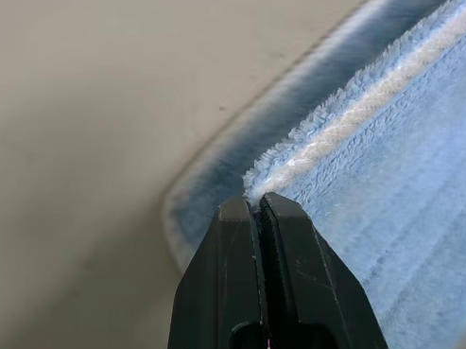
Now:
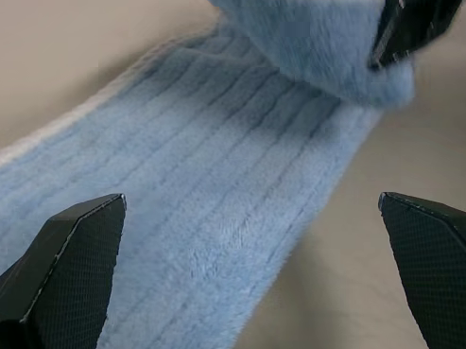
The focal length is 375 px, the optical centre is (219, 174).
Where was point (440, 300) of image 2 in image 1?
on the gripper
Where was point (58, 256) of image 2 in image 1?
on the gripper
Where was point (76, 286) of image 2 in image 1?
on the gripper
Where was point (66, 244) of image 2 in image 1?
on the gripper
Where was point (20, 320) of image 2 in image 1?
on the gripper
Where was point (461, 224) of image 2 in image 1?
on the gripper
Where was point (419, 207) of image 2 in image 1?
on the gripper
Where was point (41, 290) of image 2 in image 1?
on the gripper
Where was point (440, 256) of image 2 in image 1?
on the gripper
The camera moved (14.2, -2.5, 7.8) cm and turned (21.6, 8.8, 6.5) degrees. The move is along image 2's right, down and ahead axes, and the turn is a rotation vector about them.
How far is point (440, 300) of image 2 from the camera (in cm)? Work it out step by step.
In image 1: it moves with the camera, so can't triangulate
Depth ≈ 7.5 cm
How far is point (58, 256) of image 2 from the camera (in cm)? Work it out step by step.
In image 1: it moves with the camera, so can't triangulate
Depth ≈ 6.5 cm
